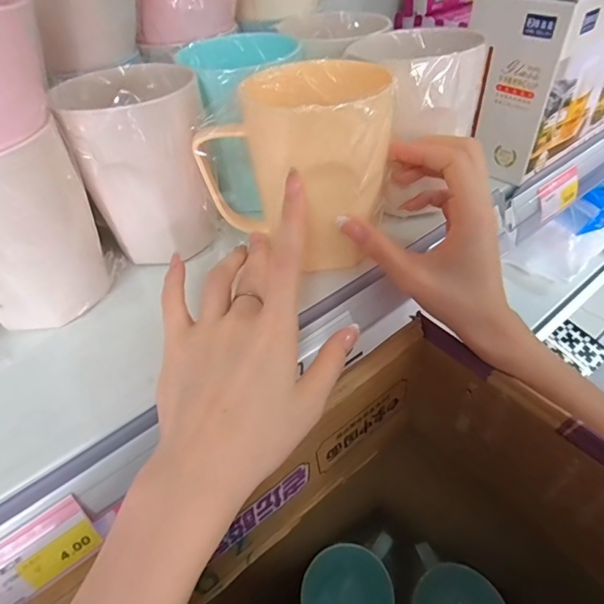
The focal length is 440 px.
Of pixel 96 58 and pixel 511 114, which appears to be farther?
pixel 511 114

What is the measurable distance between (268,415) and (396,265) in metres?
0.127

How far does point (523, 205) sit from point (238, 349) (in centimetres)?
31.5

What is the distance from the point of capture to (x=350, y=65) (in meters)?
0.298

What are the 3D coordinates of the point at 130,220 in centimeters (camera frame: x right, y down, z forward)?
(-11.9, -5.6, 30.8)

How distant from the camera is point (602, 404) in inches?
11.78

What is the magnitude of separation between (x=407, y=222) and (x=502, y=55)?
0.492ft

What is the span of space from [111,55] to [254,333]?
254mm

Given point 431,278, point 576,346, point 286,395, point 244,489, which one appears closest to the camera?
point 244,489

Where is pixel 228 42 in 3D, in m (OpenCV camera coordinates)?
(-0.060, -0.214, 0.366)

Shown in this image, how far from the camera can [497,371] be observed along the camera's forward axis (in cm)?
28.9

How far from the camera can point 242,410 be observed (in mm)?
200

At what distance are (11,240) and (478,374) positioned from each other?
0.956 ft

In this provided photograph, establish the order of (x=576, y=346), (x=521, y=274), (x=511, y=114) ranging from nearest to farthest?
(x=511, y=114)
(x=521, y=274)
(x=576, y=346)

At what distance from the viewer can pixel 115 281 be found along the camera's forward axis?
315 millimetres

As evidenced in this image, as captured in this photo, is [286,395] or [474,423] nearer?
[286,395]

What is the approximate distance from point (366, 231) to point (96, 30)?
236 mm

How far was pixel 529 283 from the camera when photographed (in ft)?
2.920

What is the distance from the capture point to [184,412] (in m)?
0.204

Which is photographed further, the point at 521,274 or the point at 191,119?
the point at 521,274

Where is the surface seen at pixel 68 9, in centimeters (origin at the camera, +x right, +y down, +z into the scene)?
(-15.2, -19.0, 28.9)

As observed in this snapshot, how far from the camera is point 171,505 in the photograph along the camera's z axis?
17.5 cm

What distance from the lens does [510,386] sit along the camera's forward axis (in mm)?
282
